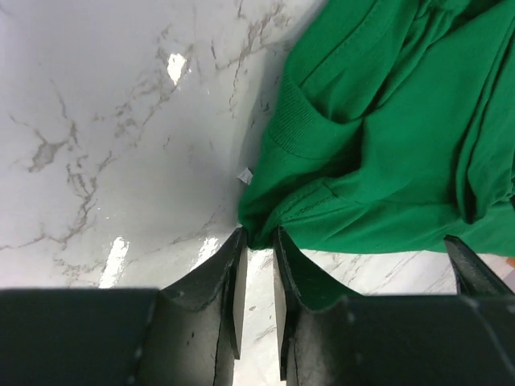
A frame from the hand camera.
How big is the sideways gap from the hand to the green cloth at (389, 144), and which way? [cm]
=> 7 cm to the right, approximately.
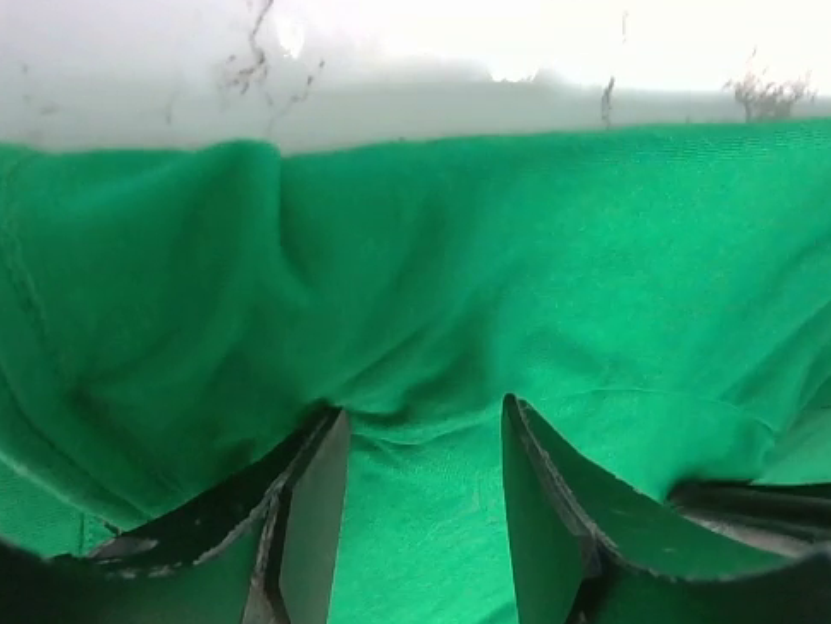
How big is the sideways gap from the hand to the green cloth at (715, 301), and which way? [cm]
=> 8 cm to the right, approximately.
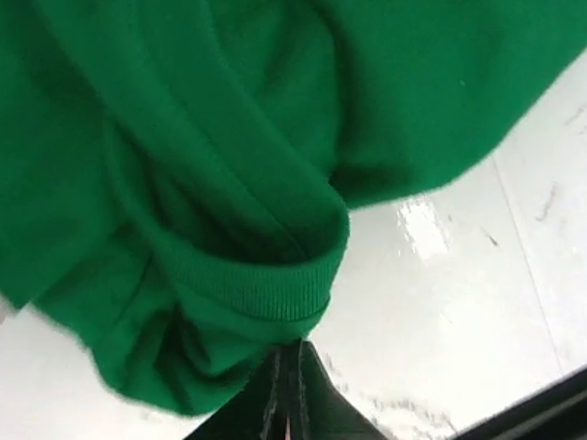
How big is the sideways gap from the hand to the green cloth at (137, 153), and which way? [cm]
=> 4 cm to the left, approximately.
